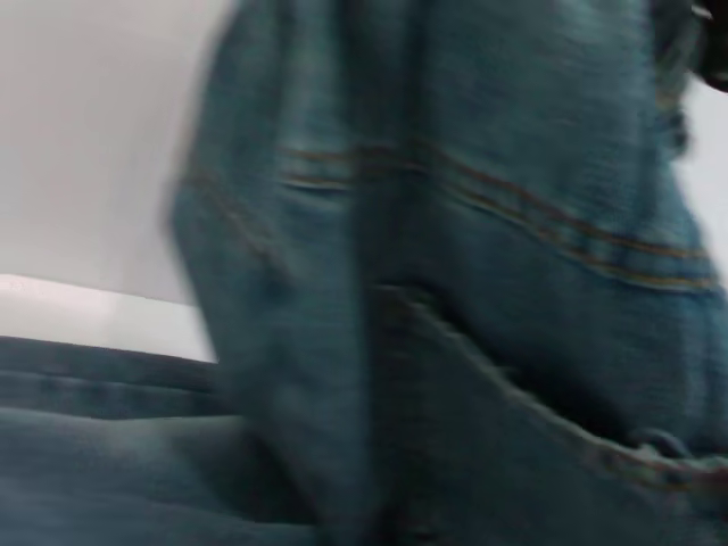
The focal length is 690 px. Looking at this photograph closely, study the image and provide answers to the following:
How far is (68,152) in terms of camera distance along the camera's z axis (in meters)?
0.31

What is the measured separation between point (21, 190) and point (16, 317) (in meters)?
0.06

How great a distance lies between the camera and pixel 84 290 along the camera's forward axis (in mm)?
352

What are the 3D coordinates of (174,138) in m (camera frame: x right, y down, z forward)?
(-0.083, -0.063, 0.317)

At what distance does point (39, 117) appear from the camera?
29.4cm

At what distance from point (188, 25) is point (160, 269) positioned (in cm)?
12.7

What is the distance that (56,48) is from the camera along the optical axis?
0.913ft

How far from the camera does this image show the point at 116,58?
288mm

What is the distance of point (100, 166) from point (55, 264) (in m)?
0.06

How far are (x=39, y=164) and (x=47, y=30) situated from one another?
60 mm

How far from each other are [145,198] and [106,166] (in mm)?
24

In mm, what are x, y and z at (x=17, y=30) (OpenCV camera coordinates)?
(-131, -95, 270)

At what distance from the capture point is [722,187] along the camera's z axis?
0.51 m

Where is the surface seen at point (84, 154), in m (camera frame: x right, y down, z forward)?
(-0.120, -0.054, 0.309)

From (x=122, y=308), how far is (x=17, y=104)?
0.11m

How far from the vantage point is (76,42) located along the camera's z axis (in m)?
0.28

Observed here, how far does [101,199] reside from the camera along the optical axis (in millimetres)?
326

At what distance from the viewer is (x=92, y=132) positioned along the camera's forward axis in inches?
11.98
